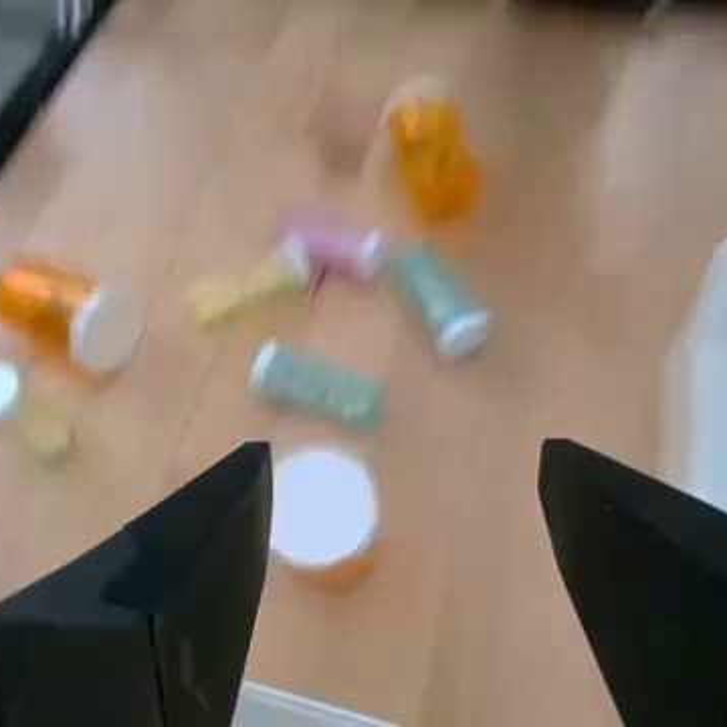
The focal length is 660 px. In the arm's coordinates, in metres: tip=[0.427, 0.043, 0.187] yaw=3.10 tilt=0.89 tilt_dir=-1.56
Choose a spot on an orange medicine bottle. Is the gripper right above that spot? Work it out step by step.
Orange medicine bottle: at (77, 316)
Spot straight below the gripper: (410, 642)
Gap right in the image ≈ -0.155 m
Gap up in the image ≈ 0.142 m
Image right, in the arm's axes = (cos(yaw), sin(yaw)) = (cos(3.10), sin(3.10)) = (-0.999, 0.042)
Image up, in the arm's axes = (-sin(yaw), cos(yaw)) = (-0.042, -0.999)
Move = gap right × image right + gap up × image up = -0.155 × (-0.999, 0.042) + 0.142 × (-0.042, -0.999) = (0.149, -0.148) m
Target = tip + move = (0.427, 0.043) + (0.149, -0.148) = (0.576, -0.105) m
Length of the move = √(0.149² + (-0.148)²) = 0.210 m
Lined up (within 0.02 m)? 0.210 ≥ 0.02, so no
